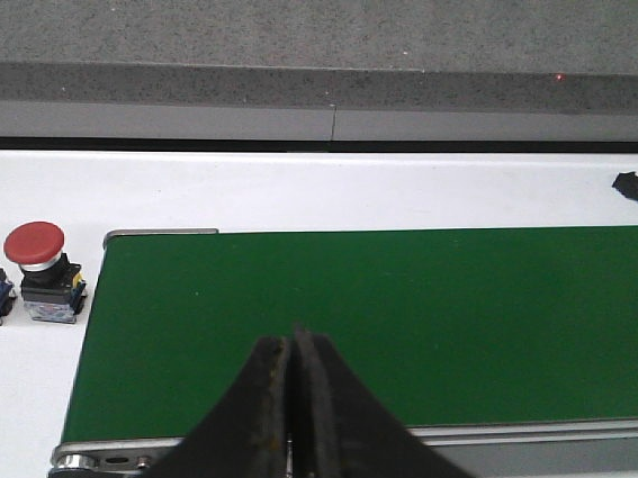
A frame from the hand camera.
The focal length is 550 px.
(1) Compared with panning left, does panning the camera right carry less or more chance of the red button at 33,242 blocking the middle of the view? Format: JSON
Solution: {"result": "less"}
(2) Does the red button at 33,242 lie within pixel columns width / 2 to width? Format: JSON
Solution: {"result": "no"}
